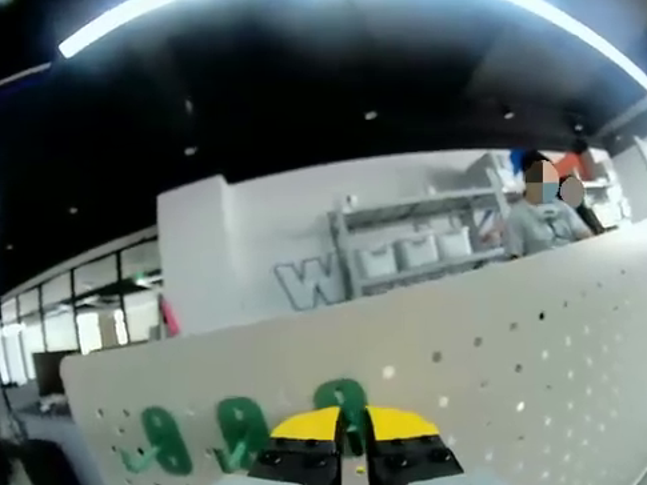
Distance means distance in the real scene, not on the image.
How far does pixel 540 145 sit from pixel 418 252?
2733 mm

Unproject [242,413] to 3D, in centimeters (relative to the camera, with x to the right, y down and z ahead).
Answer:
(-4.2, 8.3, 11.8)

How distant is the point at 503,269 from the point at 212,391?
17.1 cm

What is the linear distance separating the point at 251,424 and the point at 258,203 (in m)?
2.682

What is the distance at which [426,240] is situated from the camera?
6.578 feet

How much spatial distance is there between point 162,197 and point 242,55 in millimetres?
1701

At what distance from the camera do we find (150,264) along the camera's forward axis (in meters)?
3.175

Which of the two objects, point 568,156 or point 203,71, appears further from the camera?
point 568,156

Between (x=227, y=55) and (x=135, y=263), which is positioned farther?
(x=135, y=263)

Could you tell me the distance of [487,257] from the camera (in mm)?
2105

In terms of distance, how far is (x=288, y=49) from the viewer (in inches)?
64.05

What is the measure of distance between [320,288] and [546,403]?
2391 mm

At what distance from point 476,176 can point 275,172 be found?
1.987 meters

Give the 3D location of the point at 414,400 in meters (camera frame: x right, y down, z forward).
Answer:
(0.045, 0.079, 0.121)

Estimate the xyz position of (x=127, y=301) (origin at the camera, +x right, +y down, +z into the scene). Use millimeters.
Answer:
(-2655, 697, 3086)

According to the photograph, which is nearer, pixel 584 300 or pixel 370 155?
pixel 584 300

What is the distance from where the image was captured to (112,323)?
10.027 feet

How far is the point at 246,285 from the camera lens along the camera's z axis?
248.9 centimetres

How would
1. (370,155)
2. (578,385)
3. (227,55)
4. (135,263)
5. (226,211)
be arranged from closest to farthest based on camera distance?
(578,385) → (227,55) → (226,211) → (370,155) → (135,263)

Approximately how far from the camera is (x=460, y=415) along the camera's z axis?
0.118 meters

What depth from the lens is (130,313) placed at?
3.048 metres

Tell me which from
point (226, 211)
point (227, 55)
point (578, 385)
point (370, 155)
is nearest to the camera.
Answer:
point (578, 385)

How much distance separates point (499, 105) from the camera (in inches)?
89.60
